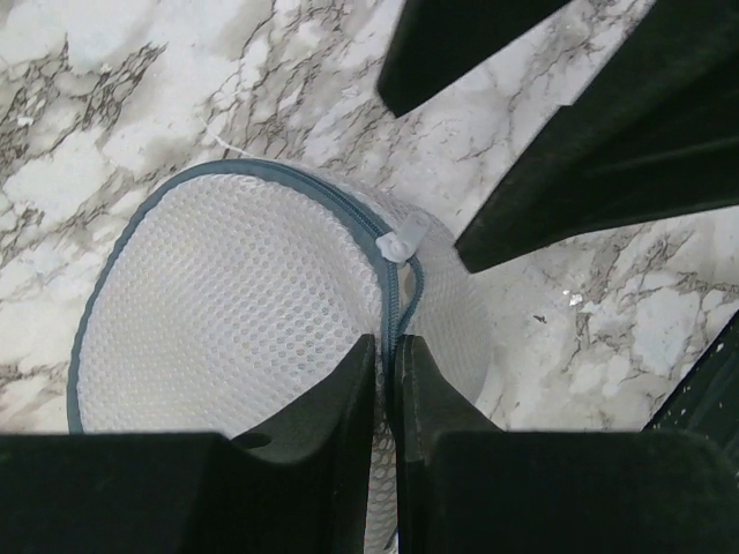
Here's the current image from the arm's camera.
Operator: which is nearer, point (730, 114) or point (422, 261)
Robot: Point (730, 114).
Operator: From where this photo was taken, how far away is point (505, 134)? Measure in mm.
Robot: 313 millimeters.
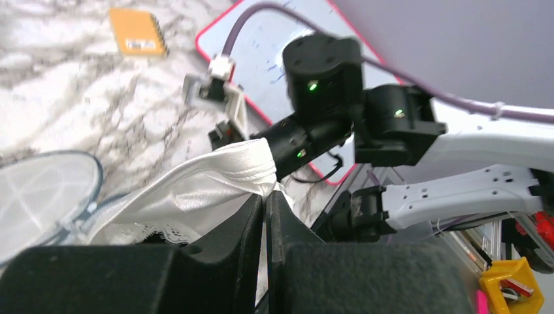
Operator: which is nearer, point (93, 71) or point (251, 193)
Robot: Point (251, 193).
Operator: From where this photo was taken, how far away is point (391, 47)? Measure in mm.
Robot: 637 millimeters.
